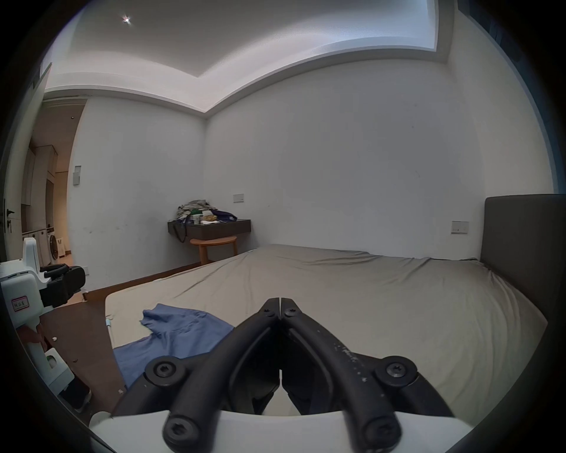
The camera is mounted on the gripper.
distance between the spot at [322, 157] and the spot at [258, 289] (centimetres):
116.2
line length the spot at [238, 228] to the spot at [389, 132] (centimetres):
164.5
the spot at [258, 289] range from camera (centimetres):
74.5
farther one between the spot at [238, 228] and the spot at [322, 157]:
spot at [238, 228]
